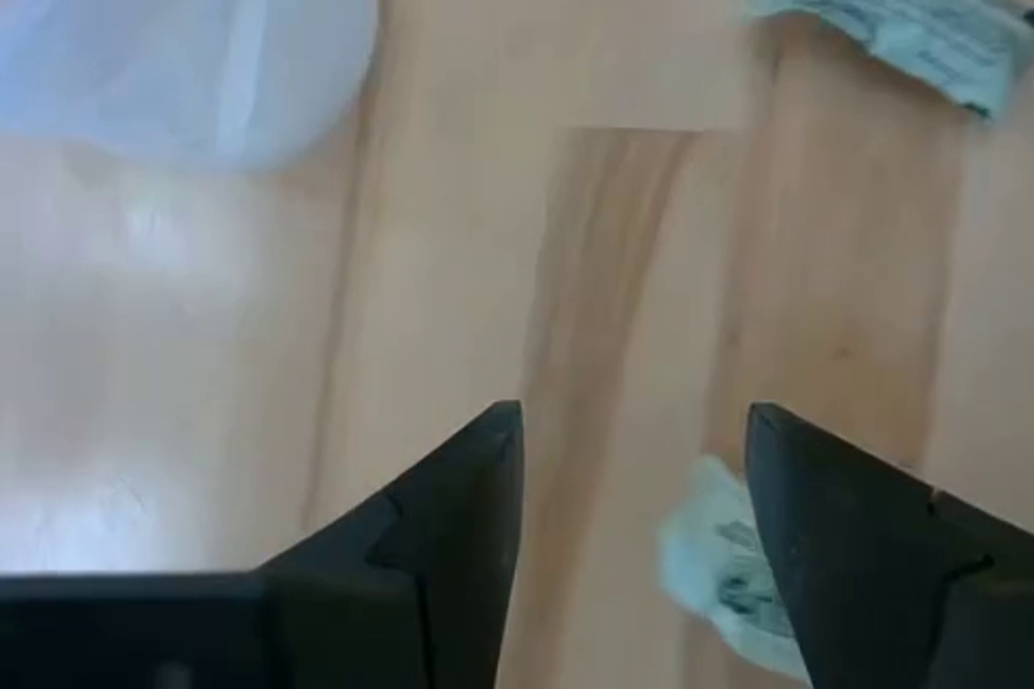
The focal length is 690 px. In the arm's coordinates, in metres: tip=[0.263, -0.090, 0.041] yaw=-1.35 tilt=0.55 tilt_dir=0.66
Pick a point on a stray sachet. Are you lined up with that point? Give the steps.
Stray sachet: pixel (954, 32)
Going straight down, the gripper lands at: (671, 427)
Error right in the image ≈ 0.057 m
Error up in the image ≈ 0.073 m
Image right, in the arm's axes = (cos(yaw), sin(yaw)) = (cos(-1.35), sin(-1.35)) = (0.219, -0.976)
Image up, in the arm's axes = (-sin(yaw), cos(yaw)) = (0.976, 0.219)
Move = error right × image right + error up × image up = 0.057 × (0.219, -0.976) + 0.073 × (0.976, 0.219) = (0.084, -0.040) m
Target = tip + move = (0.263, -0.090) + (0.084, -0.040) = (0.347, -0.130) m
Distance to move = √(0.084² + (-0.040)²) = 0.093 m
Lined up (within 0.02 m)? 0.093 ≥ 0.02, so no
